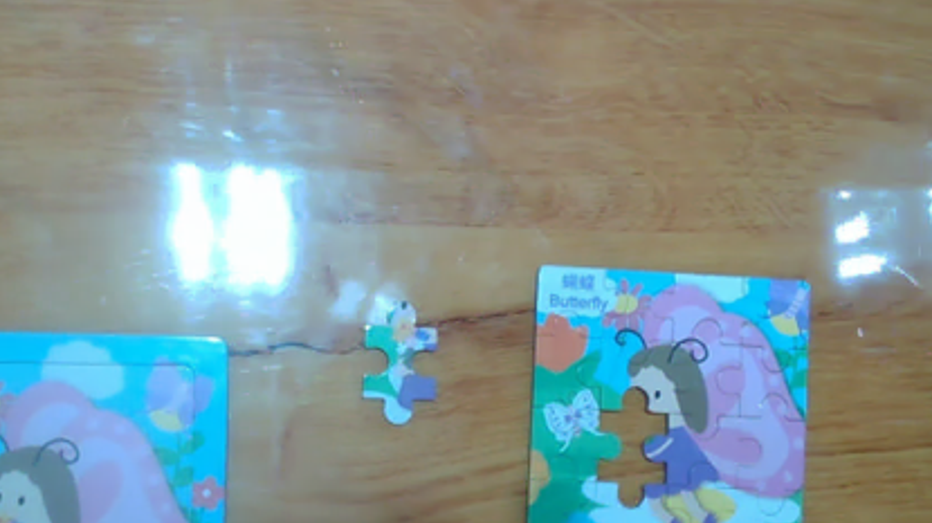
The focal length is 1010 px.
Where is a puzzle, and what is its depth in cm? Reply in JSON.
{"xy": [396, 337], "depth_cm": 42.8}
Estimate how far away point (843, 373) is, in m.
0.449
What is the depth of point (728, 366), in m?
0.440
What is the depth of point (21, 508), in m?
0.408
